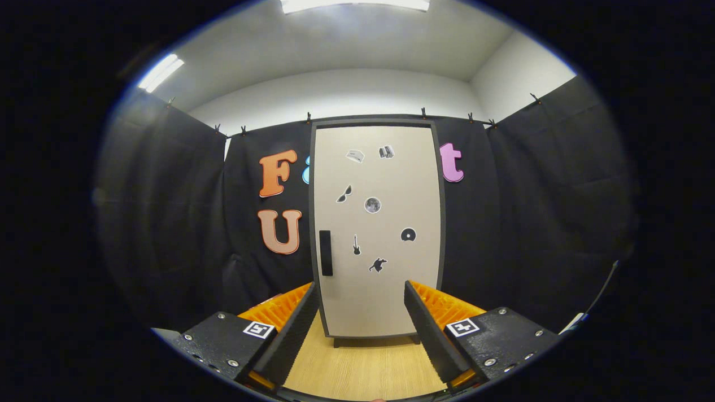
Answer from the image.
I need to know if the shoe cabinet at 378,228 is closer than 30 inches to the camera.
Yes.
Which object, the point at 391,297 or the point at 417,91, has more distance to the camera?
The point at 417,91.
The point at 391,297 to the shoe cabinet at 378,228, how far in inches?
About 9.4 inches.
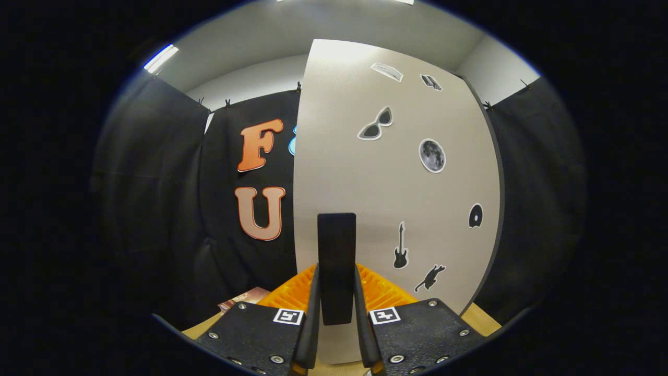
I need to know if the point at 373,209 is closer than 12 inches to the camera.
Yes.
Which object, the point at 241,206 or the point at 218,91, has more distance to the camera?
The point at 218,91.
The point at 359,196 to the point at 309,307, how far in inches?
About 5.3 inches.
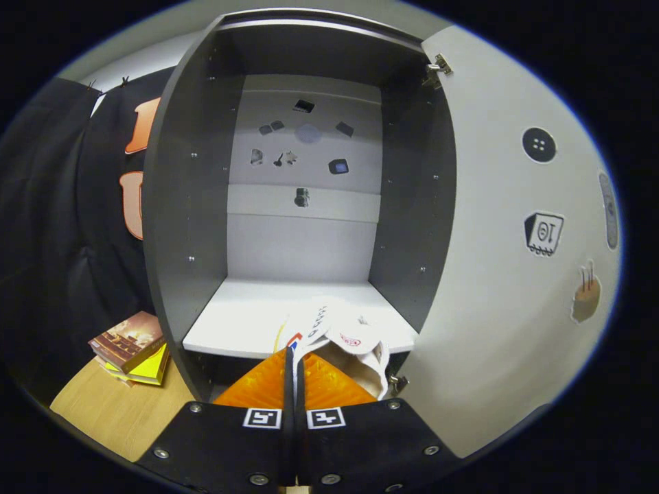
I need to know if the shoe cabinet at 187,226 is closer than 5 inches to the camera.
No.
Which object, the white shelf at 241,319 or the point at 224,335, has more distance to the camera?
The white shelf at 241,319.
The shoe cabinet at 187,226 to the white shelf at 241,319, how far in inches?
About 6.8 inches.
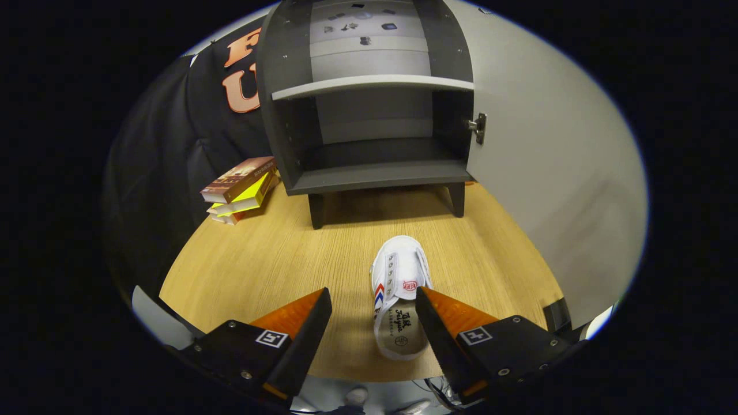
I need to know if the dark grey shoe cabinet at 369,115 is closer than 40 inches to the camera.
Yes.
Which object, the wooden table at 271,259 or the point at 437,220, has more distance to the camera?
The point at 437,220.
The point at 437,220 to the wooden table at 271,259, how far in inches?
About 14.8 inches.
